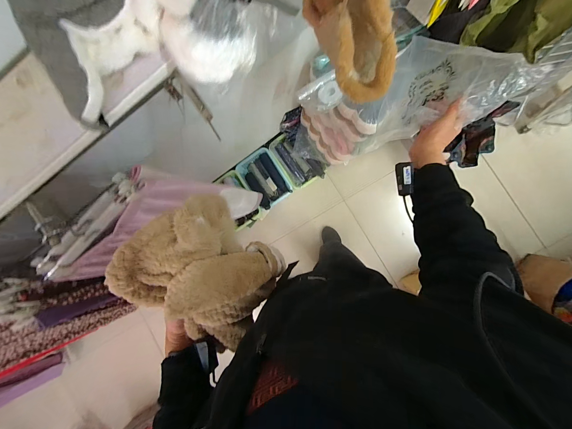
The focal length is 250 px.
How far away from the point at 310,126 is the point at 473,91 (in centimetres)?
91.9

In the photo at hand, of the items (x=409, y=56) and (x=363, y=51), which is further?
(x=409, y=56)

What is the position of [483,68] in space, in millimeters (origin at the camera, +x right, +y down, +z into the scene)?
(432, -319, 536)

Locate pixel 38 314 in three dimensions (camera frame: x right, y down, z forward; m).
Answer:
(-0.608, 0.247, 0.603)

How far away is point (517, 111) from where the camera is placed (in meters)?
1.16

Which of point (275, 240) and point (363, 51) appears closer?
point (363, 51)

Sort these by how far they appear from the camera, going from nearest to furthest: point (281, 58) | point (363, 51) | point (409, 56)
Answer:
point (363, 51) < point (409, 56) < point (281, 58)

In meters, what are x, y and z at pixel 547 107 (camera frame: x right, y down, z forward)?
(1.328, -0.544, 1.245)

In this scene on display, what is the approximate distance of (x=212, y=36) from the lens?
0.34 metres

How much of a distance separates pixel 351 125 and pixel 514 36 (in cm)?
56.4

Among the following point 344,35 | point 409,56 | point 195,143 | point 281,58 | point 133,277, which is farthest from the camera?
point 195,143

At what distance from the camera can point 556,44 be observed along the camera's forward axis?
795 mm

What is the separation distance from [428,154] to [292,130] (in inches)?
40.93

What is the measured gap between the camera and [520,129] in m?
1.38

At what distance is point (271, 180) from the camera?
1559 millimetres

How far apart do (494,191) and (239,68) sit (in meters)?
1.75

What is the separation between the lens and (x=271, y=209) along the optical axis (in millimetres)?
1551

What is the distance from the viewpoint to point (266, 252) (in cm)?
59.9

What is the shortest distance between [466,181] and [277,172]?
1.24 meters

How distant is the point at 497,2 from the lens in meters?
0.64

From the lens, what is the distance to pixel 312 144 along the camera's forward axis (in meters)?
1.45

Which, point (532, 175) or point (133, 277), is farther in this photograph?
point (532, 175)

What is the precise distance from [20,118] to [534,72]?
0.97 m
